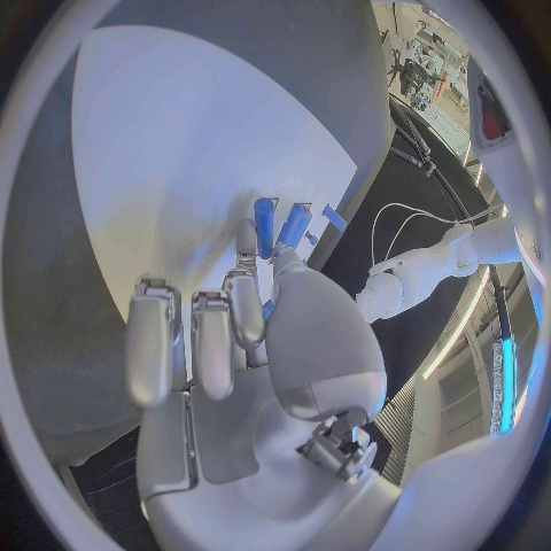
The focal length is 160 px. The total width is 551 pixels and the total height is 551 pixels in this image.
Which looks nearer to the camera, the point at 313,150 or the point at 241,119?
the point at 241,119

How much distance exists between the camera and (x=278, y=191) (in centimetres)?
14.0

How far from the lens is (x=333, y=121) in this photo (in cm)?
13.4

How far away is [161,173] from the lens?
0.201ft

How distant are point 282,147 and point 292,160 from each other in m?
0.019

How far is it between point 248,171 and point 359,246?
31.73 inches

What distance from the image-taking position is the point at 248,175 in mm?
105

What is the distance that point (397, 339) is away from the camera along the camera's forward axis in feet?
2.588

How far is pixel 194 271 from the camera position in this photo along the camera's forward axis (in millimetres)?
121

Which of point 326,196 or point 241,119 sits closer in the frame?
point 241,119

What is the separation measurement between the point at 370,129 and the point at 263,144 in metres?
0.278

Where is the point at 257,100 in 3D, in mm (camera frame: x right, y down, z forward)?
(-8, -86, 72)

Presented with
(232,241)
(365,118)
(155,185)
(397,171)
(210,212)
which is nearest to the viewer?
(155,185)

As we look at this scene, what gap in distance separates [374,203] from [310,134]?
706 mm

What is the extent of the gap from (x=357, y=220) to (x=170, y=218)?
824 mm

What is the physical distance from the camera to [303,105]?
9.6 centimetres

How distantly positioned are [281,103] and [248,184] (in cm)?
5.5

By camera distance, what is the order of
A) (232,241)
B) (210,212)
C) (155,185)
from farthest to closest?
(232,241), (210,212), (155,185)

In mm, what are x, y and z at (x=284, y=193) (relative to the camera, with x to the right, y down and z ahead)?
(14, -66, 148)

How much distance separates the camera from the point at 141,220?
0.066 metres

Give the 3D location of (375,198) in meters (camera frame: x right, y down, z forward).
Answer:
(0.508, -0.299, 0.611)

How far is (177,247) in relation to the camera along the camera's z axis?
9.5 centimetres

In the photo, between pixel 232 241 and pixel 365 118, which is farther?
pixel 365 118
